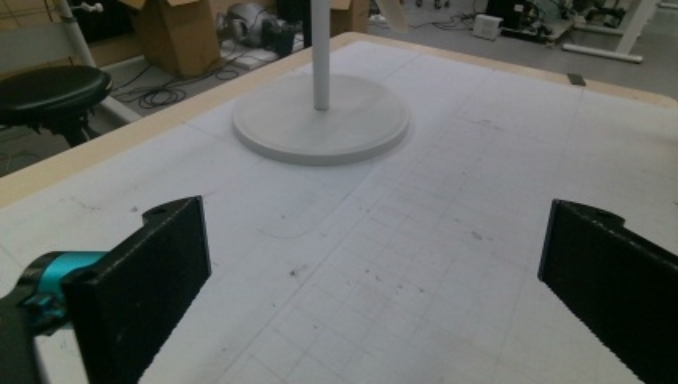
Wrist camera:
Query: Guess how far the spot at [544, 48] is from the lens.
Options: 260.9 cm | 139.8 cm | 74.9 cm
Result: 260.9 cm
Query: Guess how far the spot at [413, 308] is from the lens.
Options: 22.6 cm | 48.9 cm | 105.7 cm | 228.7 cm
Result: 22.6 cm
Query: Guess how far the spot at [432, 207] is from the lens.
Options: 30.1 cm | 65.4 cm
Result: 30.1 cm
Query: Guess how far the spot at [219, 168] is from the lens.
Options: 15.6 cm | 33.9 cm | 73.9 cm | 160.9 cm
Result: 33.9 cm
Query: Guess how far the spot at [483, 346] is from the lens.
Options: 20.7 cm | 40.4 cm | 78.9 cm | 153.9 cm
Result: 20.7 cm
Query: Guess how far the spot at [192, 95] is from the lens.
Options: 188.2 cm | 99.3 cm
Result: 188.2 cm
